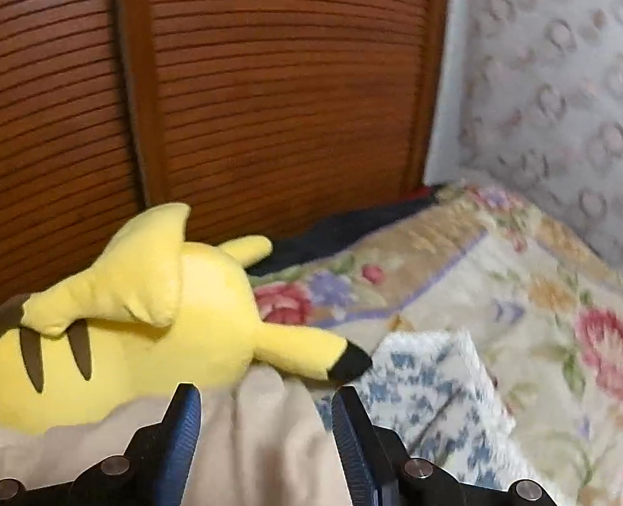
Question: Distance of the point at (499, 10) from the lens in centimeters?
Answer: 134.5

Question: Measure the point at (497, 5) to the point at (51, 161), straight line. Give it in centimeters.
Answer: 184.4

Question: Distance of the point at (154, 332) from the lens in centimeters?
Answer: 38.2

Question: The point at (277, 269) is further than the point at (199, 100) by how much in centimeters?
Answer: 11.0

